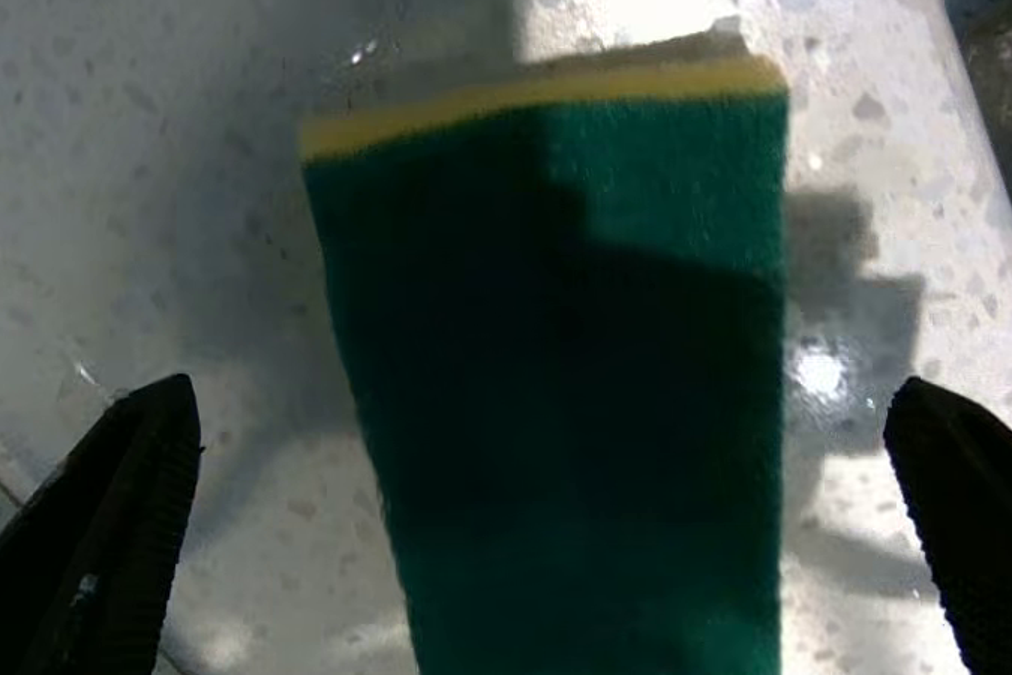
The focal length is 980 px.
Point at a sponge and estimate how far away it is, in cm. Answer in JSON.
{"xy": [564, 398], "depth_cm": 13.0}
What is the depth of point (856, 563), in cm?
16.0
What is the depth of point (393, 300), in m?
0.125
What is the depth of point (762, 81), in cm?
12.3
